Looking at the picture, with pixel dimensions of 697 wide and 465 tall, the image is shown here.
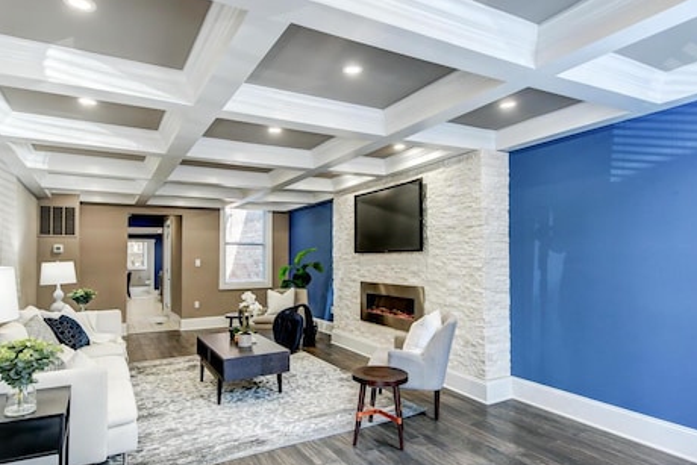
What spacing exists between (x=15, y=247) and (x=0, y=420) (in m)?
3.74

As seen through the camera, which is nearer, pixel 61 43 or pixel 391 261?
pixel 61 43

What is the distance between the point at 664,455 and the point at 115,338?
5.49 meters

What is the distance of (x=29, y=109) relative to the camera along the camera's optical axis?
362 centimetres

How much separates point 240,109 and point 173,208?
5753 millimetres

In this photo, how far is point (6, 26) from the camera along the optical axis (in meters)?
2.33

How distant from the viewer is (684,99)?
3.24 meters

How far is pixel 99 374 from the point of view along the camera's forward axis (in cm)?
262

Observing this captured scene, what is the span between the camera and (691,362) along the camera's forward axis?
3.30m

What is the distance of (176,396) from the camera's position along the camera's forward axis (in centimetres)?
433

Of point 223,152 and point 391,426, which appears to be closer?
point 391,426

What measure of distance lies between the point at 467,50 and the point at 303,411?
10.8ft

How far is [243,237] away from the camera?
902 centimetres

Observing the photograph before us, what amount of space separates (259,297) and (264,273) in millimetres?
527

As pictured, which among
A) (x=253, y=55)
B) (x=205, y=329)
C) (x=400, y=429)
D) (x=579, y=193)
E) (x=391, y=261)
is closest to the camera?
(x=253, y=55)

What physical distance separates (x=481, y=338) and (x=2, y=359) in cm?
397

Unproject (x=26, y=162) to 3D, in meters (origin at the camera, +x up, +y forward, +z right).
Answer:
(0.76, 4.55, -3.53)

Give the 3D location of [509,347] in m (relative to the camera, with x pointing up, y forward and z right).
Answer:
(-1.22, 4.63, 1.69)

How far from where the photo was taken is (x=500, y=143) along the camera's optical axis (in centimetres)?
457

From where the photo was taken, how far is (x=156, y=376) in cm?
502

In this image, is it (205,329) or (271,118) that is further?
(205,329)

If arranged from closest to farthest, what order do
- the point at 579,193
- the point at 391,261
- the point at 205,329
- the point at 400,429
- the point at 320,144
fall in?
the point at 400,429, the point at 579,193, the point at 320,144, the point at 391,261, the point at 205,329

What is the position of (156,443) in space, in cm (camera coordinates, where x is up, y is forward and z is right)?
(-166, 329, -152)
